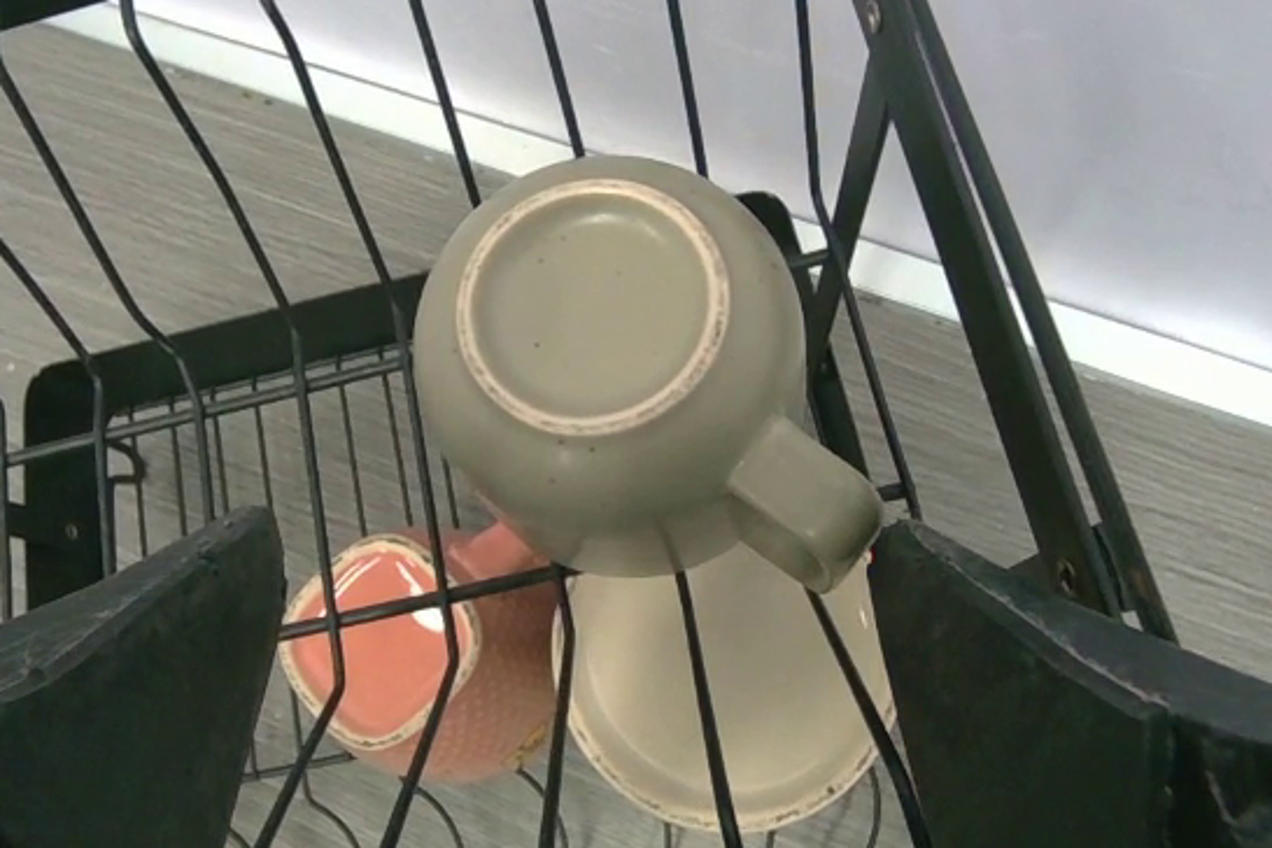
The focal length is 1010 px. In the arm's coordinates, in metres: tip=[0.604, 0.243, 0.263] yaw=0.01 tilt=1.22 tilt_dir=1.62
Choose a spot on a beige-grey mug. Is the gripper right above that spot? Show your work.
Beige-grey mug: at (609, 324)
Where the gripper would land: (573, 539)
Gap right in the image ≈ 0.008 m
Gap up in the image ≈ 0.024 m
Image right, in the arm's axes = (cos(yaw), sin(yaw)) = (cos(0.01), sin(0.01)) = (1.000, 0.010)
Image up, in the arm's axes = (-sin(yaw), cos(yaw)) = (-0.010, 1.000)
Move = gap right × image right + gap up × image up = 0.008 × (1.000, 0.010) + 0.024 × (-0.010, 1.000) = (0.008, 0.024) m
Target = tip + move = (0.604, 0.243) + (0.008, 0.024) = (0.612, 0.267) m
Length of the move = √(0.008² + 0.024²) = 0.025 m
Lined up (within 0.02 m)? 0.025 ≥ 0.02, so no
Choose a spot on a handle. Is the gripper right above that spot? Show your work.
Handle: at (807, 499)
Where the gripper would land: (573, 539)
Gap right in the image ≈ 0.034 m
Gap up in the image ≈ 0.002 m
Image right, in the arm's axes = (cos(yaw), sin(yaw)) = (cos(0.01), sin(0.01)) = (1.000, 0.010)
Image up, in the arm's axes = (-sin(yaw), cos(yaw)) = (-0.010, 1.000)
Move = gap right × image right + gap up × image up = 0.034 × (1.000, 0.010) + 0.002 × (-0.010, 1.000) = (0.034, 0.002) m
Target = tip + move = (0.604, 0.243) + (0.034, 0.002) = (0.638, 0.245) m
Length of the move = √(0.034² + 0.002²) = 0.034 m
Lined up (within 0.02 m)? 0.034 ≥ 0.02, so no
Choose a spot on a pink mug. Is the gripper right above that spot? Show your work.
Pink mug: at (492, 730)
Where the gripper would land: (573, 539)
Gap right in the image ≈ -0.040 m
Gap up in the image ≈ -0.022 m
Image right, in the arm's axes = (cos(yaw), sin(yaw)) = (cos(0.01), sin(0.01)) = (1.000, 0.010)
Image up, in the arm's axes = (-sin(yaw), cos(yaw)) = (-0.010, 1.000)
Move = gap right × image right + gap up × image up = -0.040 × (1.000, 0.010) + (-0.022) × (-0.010, 1.000) = (-0.040, -0.022) m
Target = tip + move = (0.604, 0.243) + (-0.040, -0.022) = (0.564, 0.221) m
Length of the move = √((-0.040)² + (-0.022)²) = 0.046 m
Lined up (within 0.02 m)? 0.046 ≥ 0.02, so no
